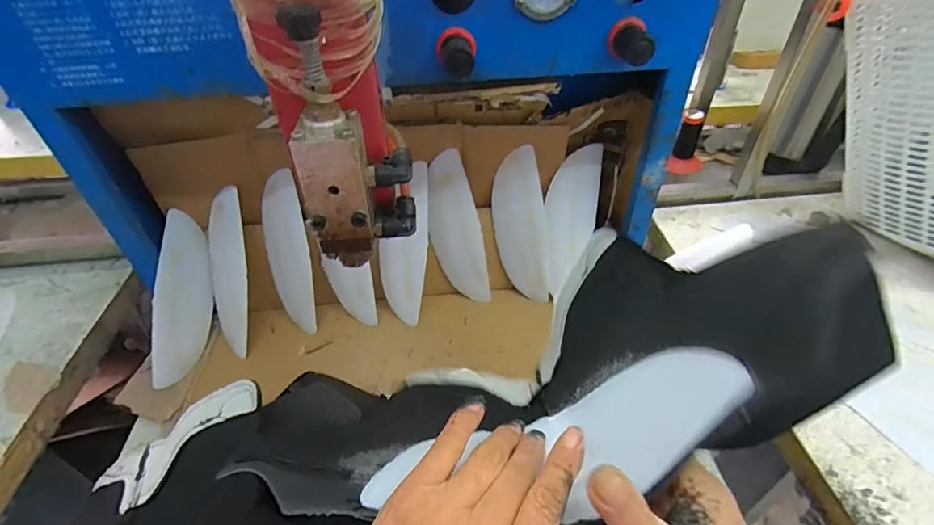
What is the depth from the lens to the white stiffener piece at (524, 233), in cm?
61.9
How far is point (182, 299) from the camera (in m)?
0.581
